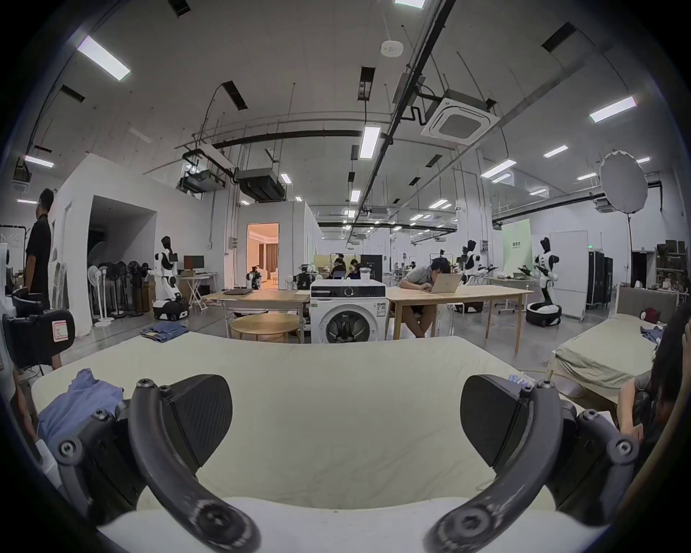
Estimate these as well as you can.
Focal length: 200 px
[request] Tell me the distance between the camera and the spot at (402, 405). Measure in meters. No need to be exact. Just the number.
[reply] 0.5
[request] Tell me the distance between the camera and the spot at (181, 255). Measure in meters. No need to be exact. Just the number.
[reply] 4.4
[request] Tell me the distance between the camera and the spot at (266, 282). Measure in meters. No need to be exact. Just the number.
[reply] 6.8
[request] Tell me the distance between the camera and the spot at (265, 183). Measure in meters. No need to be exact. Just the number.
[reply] 5.0
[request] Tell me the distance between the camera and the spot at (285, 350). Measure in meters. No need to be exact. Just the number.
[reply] 1.0
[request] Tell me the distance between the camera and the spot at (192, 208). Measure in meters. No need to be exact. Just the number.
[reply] 4.7
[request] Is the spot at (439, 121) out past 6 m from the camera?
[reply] no
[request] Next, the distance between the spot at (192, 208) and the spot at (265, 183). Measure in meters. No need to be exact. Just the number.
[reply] 2.4
